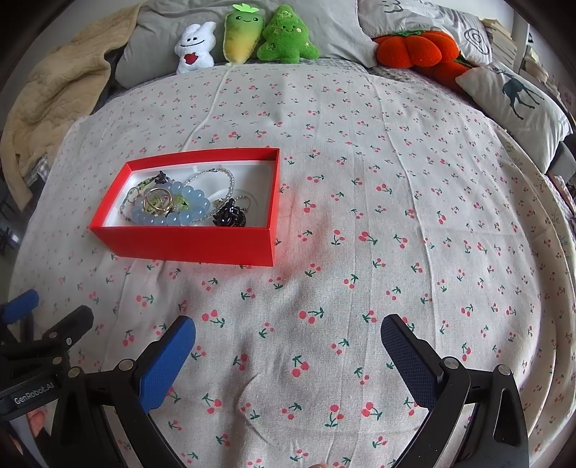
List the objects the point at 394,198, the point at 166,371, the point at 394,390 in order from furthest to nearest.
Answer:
the point at 394,198 > the point at 394,390 > the point at 166,371

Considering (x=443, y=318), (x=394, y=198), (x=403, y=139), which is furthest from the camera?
(x=403, y=139)

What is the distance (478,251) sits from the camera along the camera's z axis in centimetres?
18.9

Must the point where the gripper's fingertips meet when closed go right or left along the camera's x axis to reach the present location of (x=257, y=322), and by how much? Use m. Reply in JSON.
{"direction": "left", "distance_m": 0.025}

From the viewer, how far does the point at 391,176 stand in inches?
9.20

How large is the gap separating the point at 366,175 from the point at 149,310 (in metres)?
0.268

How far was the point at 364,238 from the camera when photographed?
0.651 ft

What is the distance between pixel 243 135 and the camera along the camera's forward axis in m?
0.259

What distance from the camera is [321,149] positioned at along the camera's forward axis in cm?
24.7

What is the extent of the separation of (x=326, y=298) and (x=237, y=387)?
98 millimetres

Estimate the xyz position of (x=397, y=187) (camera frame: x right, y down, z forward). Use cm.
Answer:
(12.6, -7.8, 22.8)

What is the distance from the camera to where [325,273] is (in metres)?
0.179

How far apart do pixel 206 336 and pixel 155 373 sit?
0.335ft

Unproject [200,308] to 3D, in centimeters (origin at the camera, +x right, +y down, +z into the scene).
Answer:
(-7.3, 4.5, 16.9)

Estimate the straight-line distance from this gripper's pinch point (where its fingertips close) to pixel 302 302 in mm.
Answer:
42

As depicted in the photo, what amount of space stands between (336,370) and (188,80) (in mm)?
540

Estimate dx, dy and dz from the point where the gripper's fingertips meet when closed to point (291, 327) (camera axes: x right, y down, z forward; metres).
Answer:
(0.001, 0.020, 0.034)

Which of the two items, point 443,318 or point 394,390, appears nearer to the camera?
point 394,390

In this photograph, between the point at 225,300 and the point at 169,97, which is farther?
the point at 169,97

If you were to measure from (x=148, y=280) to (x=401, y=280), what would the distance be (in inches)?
9.20

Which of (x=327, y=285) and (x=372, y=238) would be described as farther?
(x=372, y=238)

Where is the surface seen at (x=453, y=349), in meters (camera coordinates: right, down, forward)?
(0.147, 0.085, 0.144)

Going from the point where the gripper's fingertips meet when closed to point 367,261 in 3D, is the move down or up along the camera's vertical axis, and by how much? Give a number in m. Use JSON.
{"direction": "up", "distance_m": 0.030}

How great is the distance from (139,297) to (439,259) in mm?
294

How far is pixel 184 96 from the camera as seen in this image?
31.6 centimetres

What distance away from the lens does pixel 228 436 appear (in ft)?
0.381

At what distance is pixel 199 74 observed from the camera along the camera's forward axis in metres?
0.331
